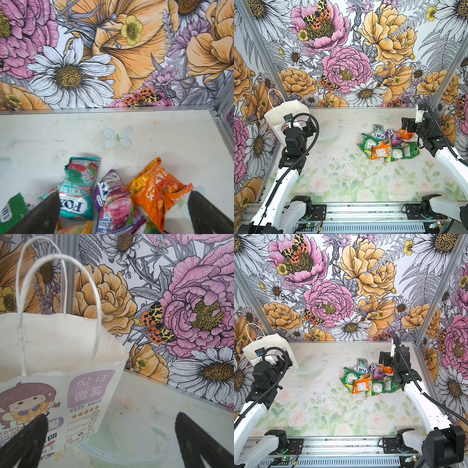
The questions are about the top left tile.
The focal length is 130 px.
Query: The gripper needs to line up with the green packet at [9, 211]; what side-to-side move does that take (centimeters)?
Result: Approximately 22.6 centimeters to the left.
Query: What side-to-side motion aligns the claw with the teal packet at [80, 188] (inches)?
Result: Probably 3.8 inches to the left.
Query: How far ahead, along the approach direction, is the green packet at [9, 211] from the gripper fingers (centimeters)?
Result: Something like 10.1 centimeters.
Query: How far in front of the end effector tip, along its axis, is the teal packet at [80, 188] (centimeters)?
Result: 14.6 centimeters forward.
